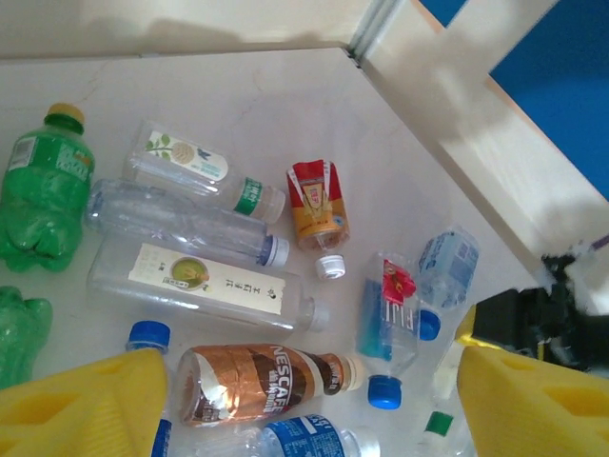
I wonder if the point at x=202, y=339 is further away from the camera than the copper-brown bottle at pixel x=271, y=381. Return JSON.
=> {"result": true}
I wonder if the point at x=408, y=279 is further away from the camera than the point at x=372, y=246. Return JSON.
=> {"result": false}
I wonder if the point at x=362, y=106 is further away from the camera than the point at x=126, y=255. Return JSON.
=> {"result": true}
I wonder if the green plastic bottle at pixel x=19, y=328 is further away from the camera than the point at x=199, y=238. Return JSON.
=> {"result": false}
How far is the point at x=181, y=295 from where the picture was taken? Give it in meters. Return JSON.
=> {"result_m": 0.29}
